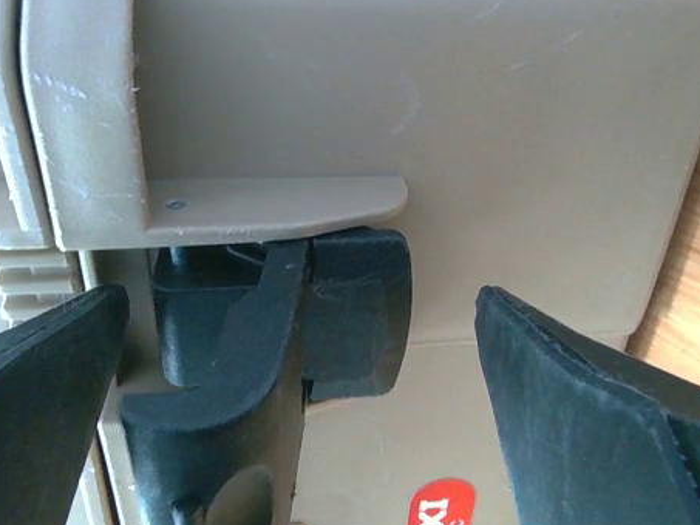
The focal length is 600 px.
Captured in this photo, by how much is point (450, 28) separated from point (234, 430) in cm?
9.8

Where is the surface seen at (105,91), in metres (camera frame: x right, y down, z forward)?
(-0.047, -0.032, 0.110)

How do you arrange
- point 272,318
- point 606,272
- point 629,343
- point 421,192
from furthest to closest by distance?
point 629,343, point 606,272, point 421,192, point 272,318

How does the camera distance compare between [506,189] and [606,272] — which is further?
[606,272]

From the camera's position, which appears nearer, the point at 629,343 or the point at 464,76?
the point at 464,76

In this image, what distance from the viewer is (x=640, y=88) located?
15.4cm

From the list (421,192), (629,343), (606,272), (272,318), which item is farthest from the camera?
(629,343)

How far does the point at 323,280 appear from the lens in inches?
5.19

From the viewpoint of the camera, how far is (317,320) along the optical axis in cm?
13.4

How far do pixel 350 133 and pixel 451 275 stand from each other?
2.03 inches

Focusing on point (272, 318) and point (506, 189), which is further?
point (506, 189)

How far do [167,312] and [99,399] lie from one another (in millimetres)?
27

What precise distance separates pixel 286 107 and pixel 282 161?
1.3 cm

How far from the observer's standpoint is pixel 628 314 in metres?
0.20

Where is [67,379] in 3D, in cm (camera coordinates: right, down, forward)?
(-5.7, 2.3, 11.9)

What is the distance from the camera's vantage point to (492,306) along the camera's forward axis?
14.0 centimetres

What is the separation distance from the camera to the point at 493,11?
0.442 ft

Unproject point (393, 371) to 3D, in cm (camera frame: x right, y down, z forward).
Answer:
(1.0, 2.6, 14.8)

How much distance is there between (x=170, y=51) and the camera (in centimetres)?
12.4

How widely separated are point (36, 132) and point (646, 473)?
11.4cm

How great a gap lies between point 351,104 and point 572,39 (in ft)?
0.18

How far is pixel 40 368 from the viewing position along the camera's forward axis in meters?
0.11

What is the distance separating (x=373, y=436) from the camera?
0.20m
